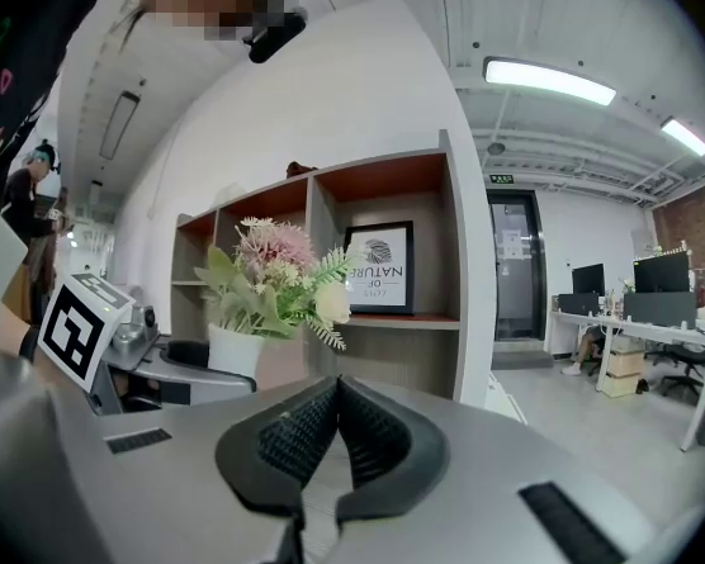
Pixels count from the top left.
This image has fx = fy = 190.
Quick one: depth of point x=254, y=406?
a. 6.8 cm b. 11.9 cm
a.
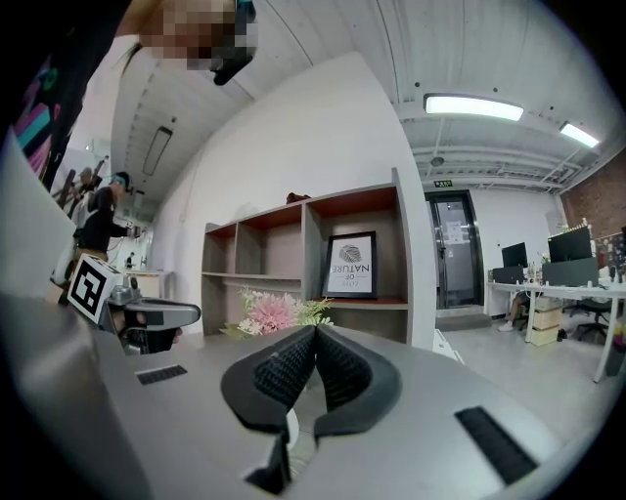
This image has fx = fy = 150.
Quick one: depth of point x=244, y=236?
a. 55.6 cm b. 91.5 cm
a.
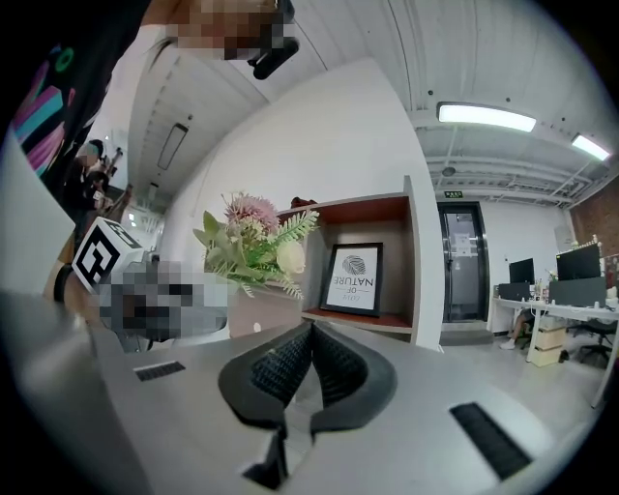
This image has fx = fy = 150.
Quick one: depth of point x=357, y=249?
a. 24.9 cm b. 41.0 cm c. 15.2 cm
b.
